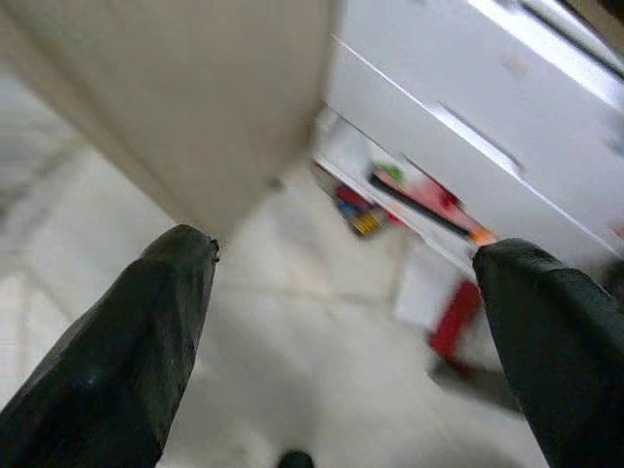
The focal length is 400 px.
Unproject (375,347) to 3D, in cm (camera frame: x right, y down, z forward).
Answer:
(11.2, 20.7, 69.2)

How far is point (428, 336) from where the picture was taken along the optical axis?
2.238ft

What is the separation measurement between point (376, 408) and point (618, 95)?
1.894ft

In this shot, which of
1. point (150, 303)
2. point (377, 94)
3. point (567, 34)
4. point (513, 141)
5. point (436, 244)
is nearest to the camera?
point (150, 303)

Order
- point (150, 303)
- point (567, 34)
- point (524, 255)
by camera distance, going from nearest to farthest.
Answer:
point (150, 303) → point (524, 255) → point (567, 34)

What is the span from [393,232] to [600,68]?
0.460m

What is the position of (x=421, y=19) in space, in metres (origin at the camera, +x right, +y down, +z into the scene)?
(0.088, -0.169, 0.313)

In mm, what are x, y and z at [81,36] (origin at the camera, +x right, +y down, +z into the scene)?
(-124, -104, 210)

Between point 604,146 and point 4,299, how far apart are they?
2.679ft

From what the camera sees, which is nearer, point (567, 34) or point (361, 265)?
point (567, 34)

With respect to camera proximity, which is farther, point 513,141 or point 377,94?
point 377,94

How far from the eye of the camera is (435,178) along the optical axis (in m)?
0.526

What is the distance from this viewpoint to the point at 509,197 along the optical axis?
1.460ft

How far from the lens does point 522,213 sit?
456 millimetres

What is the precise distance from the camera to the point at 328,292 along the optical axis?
703 millimetres

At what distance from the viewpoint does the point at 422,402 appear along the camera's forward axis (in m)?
0.682

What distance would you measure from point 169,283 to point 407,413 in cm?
70.7

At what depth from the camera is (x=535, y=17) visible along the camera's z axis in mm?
268

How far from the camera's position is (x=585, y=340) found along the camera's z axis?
62 mm

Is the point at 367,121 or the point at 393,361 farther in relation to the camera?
the point at 393,361

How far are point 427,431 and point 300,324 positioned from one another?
0.285m

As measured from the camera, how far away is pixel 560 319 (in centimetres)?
6.7

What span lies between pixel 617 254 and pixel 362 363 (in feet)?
1.365
